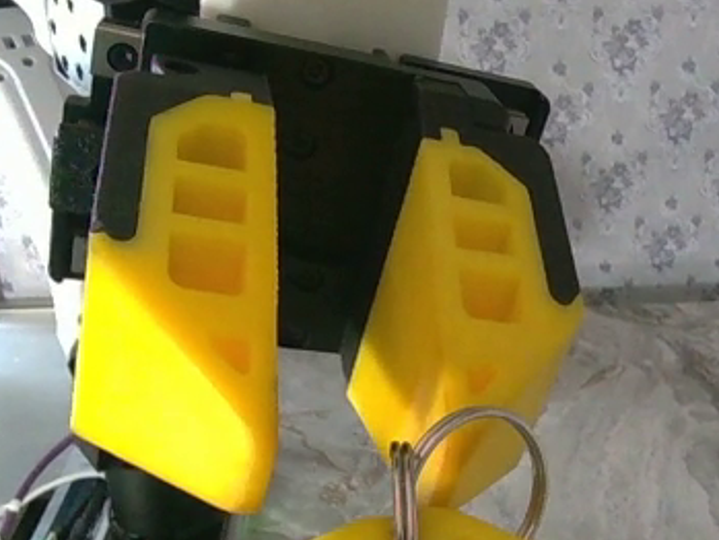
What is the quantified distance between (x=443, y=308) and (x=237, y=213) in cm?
3.2

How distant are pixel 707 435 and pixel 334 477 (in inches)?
10.26

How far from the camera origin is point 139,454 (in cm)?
10.8

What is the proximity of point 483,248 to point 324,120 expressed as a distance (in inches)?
1.77

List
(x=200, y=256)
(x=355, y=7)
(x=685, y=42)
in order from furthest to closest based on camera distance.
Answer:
(x=685, y=42)
(x=355, y=7)
(x=200, y=256)

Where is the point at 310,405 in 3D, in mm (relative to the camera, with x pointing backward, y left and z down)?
(-612, 37, 101)

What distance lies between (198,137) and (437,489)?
63mm

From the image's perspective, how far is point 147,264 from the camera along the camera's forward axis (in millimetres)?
101

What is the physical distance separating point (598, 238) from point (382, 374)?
665mm

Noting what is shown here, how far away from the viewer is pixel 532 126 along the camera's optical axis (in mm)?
178

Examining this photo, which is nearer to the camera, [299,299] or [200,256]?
[200,256]

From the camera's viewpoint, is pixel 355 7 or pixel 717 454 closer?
pixel 355 7

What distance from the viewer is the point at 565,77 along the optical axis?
697mm

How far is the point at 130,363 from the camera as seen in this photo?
10.2 cm

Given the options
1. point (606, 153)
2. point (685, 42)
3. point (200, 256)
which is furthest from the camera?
point (606, 153)

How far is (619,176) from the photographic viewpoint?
73.8cm

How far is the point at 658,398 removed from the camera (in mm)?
595

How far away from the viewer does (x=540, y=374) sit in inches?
4.57

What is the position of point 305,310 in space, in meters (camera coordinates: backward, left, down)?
(-0.176, 0.011, 0.009)

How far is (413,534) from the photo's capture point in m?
0.084

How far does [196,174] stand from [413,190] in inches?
1.59

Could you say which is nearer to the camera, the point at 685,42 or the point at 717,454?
the point at 717,454

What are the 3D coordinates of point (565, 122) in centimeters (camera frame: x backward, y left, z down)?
(-71.4, -18.6, -13.3)
